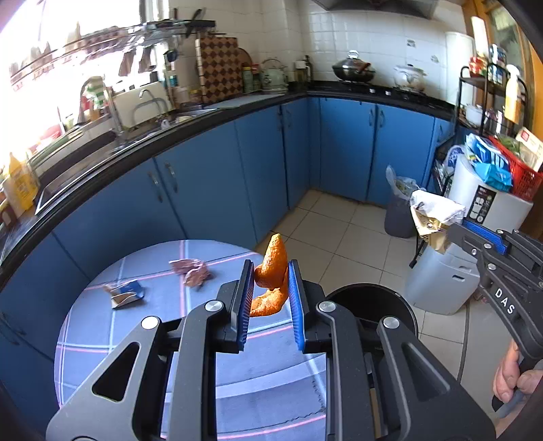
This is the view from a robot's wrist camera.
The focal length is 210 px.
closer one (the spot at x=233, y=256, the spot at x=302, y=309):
The spot at x=302, y=309
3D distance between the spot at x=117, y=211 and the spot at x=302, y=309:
594 mm
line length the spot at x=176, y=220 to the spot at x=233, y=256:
380 mm
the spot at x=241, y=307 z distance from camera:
80 mm
